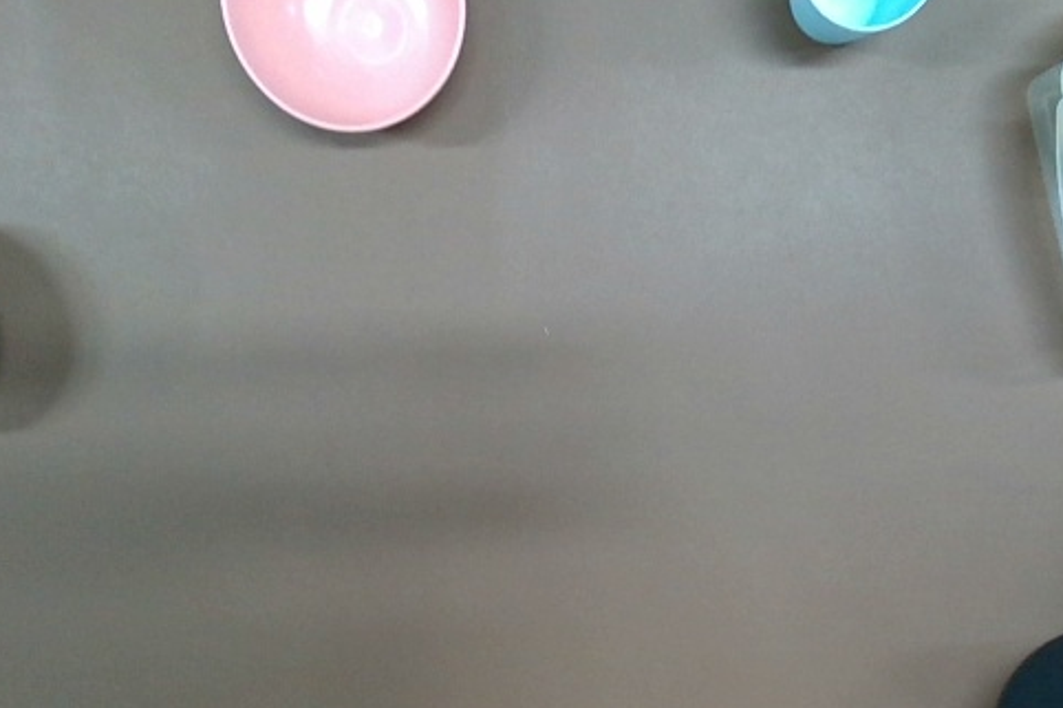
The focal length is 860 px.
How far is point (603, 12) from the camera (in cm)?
51.9
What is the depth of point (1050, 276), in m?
0.563
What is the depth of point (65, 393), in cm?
57.4
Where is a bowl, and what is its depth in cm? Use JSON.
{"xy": [342, 7], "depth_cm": 50.9}
